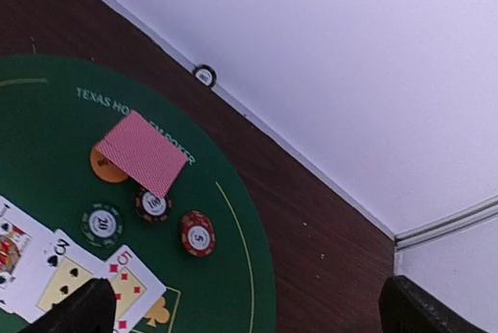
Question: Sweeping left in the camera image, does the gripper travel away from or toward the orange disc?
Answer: toward

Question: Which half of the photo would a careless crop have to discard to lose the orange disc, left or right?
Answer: left

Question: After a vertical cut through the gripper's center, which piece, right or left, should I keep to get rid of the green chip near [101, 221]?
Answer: right

